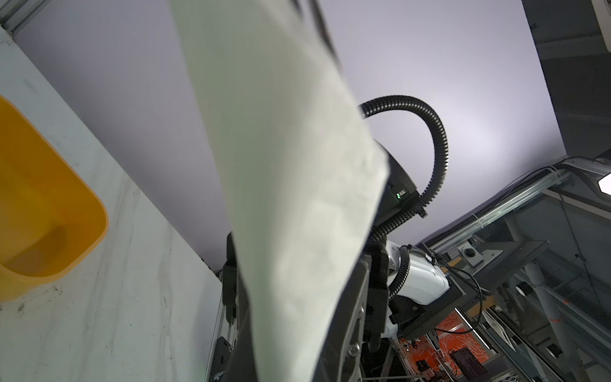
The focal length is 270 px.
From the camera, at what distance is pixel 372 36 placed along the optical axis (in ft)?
2.01

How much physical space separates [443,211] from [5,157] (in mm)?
939

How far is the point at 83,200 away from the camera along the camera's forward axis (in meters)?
0.36

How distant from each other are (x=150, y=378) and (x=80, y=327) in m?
0.12

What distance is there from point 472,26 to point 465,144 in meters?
0.27

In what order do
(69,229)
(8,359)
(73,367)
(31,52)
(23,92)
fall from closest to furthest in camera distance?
1. (8,359)
2. (73,367)
3. (69,229)
4. (23,92)
5. (31,52)

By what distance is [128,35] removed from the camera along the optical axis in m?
0.53

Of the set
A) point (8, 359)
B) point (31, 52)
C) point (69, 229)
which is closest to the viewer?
point (8, 359)

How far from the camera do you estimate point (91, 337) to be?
340mm

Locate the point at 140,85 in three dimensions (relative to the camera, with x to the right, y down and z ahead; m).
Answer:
(-0.385, -0.229, 0.570)

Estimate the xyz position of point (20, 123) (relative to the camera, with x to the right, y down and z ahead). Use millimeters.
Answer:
(-391, -86, 320)

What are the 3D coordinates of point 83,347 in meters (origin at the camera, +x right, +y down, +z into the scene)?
(-0.283, 0.185, 0.326)

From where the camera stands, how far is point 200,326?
544 millimetres

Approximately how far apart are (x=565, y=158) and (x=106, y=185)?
44.89 inches

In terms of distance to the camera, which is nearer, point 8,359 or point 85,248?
point 8,359

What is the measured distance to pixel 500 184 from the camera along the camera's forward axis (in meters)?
0.81

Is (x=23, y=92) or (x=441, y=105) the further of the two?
(x=441, y=105)

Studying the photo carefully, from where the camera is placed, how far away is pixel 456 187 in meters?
0.79

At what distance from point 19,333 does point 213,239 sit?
46.7cm

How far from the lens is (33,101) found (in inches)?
16.74

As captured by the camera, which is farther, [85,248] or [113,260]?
[113,260]

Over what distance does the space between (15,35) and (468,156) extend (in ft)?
3.64

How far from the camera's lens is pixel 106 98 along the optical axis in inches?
22.29
